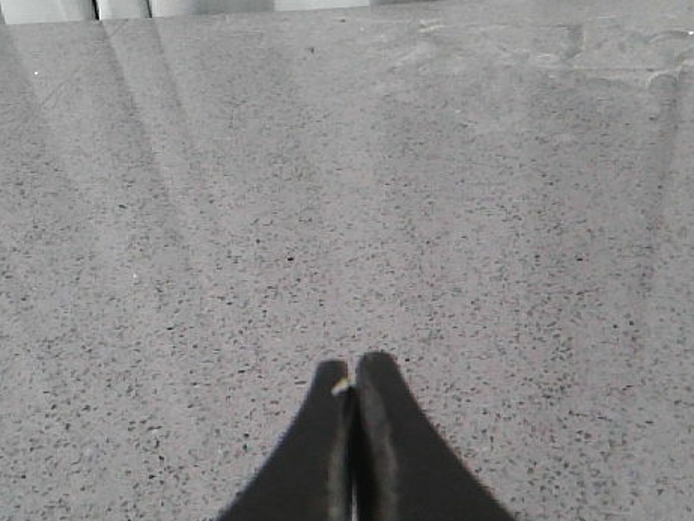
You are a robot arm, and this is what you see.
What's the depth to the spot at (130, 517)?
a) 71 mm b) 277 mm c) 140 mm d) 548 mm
b)
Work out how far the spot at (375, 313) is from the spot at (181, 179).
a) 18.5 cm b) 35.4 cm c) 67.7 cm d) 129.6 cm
a)
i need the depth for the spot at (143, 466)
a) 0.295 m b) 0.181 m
a)
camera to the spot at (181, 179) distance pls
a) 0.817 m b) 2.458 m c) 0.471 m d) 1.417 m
c)
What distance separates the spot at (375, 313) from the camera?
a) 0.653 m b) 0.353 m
b)
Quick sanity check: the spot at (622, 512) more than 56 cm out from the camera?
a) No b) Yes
a)
